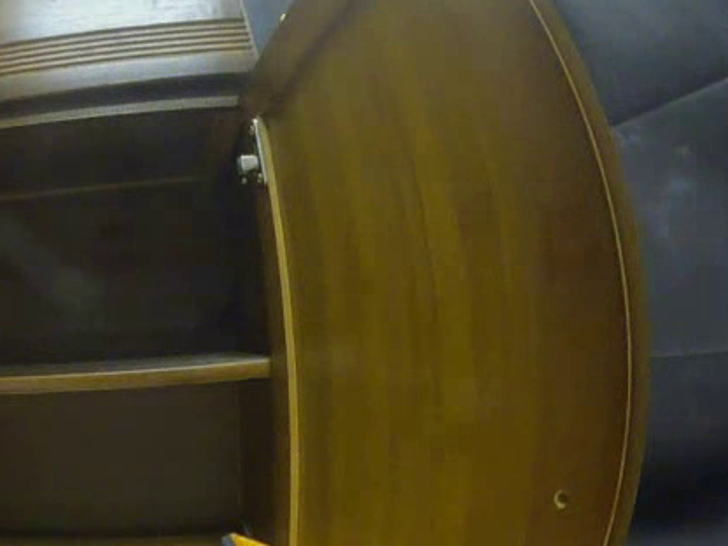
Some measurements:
From this vantage point, how far off is the spot at (4, 28)? -> 34.7cm
Give the depth of the spot at (266, 258) relative to the camera. -> 38.8cm
Find the depth of the spot at (196, 489). -> 67.0cm
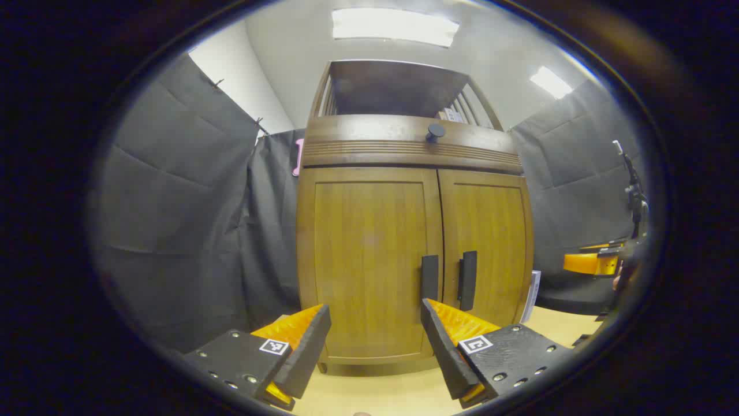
From this vantage point, how far off is the spot at (287, 342)? -> 6.8cm
Give the depth of the spot at (441, 315) relative to the camera. -> 9.5cm
Find the depth of the spot at (447, 334). -> 7.0cm
